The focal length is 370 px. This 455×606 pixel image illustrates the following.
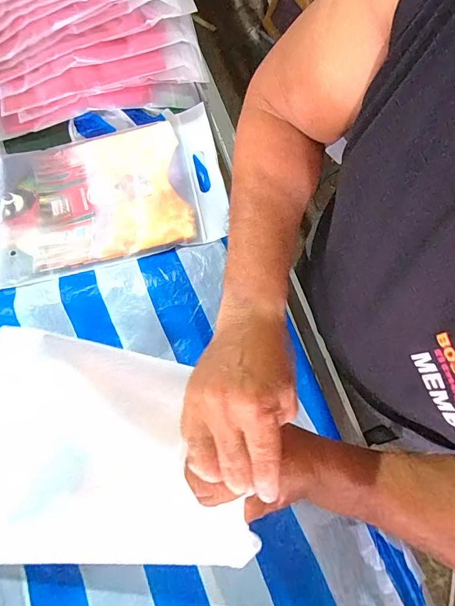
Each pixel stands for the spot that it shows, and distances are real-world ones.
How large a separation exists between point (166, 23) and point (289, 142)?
36.4 centimetres

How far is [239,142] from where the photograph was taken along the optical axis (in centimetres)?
34.3

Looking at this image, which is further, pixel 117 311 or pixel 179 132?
pixel 179 132

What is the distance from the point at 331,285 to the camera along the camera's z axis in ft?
1.186

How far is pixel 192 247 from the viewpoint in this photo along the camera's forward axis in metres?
0.543

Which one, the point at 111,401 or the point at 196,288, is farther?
the point at 196,288

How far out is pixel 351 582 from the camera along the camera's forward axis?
443mm

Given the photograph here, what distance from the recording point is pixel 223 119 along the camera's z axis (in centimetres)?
62.2

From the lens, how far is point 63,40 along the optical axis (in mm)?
488

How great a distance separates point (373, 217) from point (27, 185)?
0.553 metres

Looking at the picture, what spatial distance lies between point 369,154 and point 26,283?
1.662 ft

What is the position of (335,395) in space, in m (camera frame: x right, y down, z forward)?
(0.136, 0.104, 0.508)

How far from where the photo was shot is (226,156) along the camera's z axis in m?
0.567

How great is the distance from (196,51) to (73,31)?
189 millimetres

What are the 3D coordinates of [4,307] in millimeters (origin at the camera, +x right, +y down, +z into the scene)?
(-317, -5, 534)

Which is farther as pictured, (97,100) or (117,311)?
(97,100)

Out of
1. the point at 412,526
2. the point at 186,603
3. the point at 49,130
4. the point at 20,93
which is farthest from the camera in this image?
the point at 49,130

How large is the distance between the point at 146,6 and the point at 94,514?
63.7 cm

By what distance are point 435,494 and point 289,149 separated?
1.022ft

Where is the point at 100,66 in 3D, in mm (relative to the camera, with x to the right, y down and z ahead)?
(-207, -391, 532)

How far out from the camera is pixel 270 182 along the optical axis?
12.90 inches

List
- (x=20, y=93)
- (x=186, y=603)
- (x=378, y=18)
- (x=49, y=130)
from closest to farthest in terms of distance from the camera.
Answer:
(x=378, y=18)
(x=186, y=603)
(x=20, y=93)
(x=49, y=130)

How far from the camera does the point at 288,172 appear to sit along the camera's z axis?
330mm
